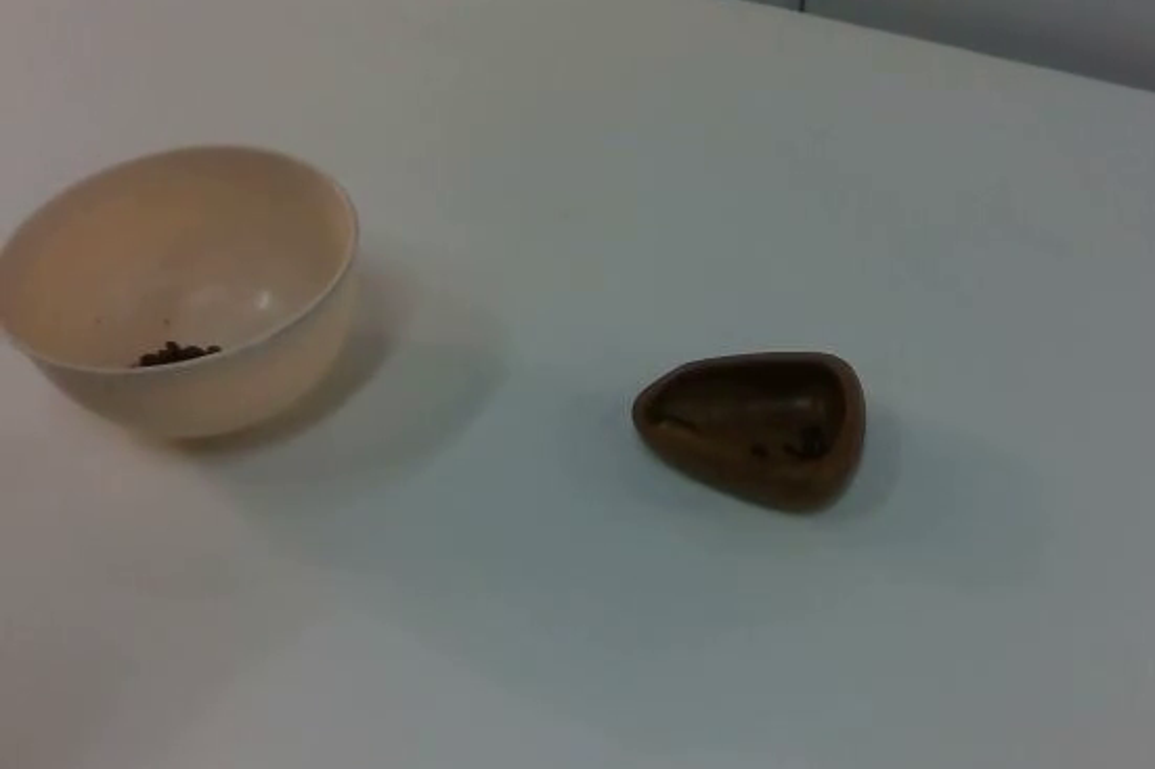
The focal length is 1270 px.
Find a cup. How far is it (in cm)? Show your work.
Pixel: (755, 428)
Edge pixels: (636, 432), (864, 432)
Apparent size = 864 - 636 = 228 px
True size ≈ 9.2 cm
Depth = focal length × true size / apparent size = 1270 × 9.2 / 228 = 51.2 cm
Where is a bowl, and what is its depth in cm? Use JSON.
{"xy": [185, 250], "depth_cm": 58.4}
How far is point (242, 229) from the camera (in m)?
0.582
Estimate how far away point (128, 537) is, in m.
0.514
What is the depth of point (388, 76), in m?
0.732
